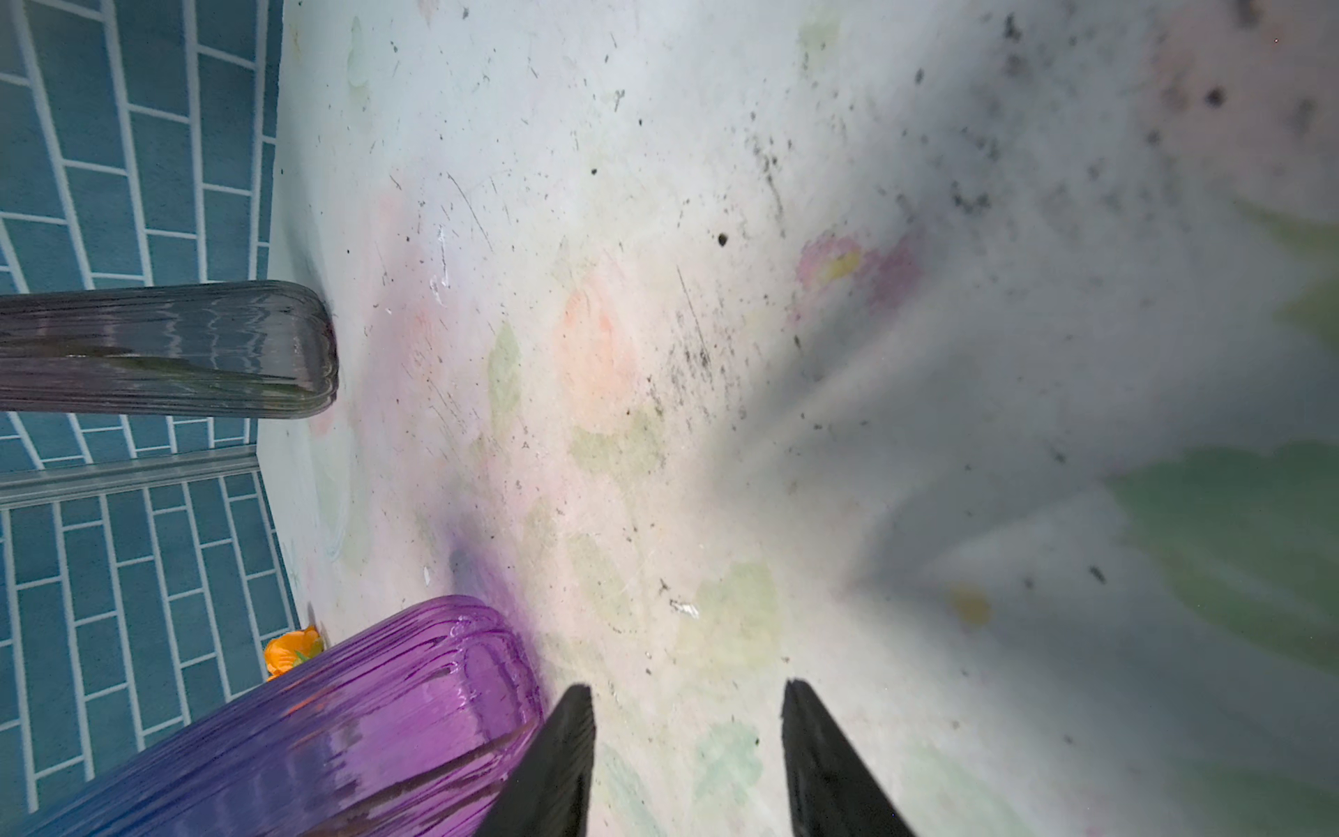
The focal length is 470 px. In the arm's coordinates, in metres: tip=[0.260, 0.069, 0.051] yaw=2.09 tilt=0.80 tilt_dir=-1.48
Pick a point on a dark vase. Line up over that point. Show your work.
Dark vase: at (192, 350)
Spot straight below the gripper: (787, 615)
Offset right in the picture ~ -0.432 m
Offset up in the picture ~ 0.063 m
Picture right, in the arm's axes = (cos(yaw), sin(yaw)) = (cos(2.09), sin(2.09)) = (-0.496, 0.868)
Picture up, in the arm's axes = (-sin(yaw), cos(yaw)) = (-0.868, -0.496)
Move = offset right * picture right + offset up * picture up = -0.432 * (-0.496, 0.868) + 0.063 * (-0.868, -0.496) = (0.160, -0.406) m
Goal = tip + move = (0.260, 0.069) + (0.160, -0.406) = (0.420, -0.337) m
Distance to move = sqrt(0.160**2 + (-0.406)**2) = 0.436 m
Already lined up (within 0.02 m)? 0.436 >= 0.02, so no
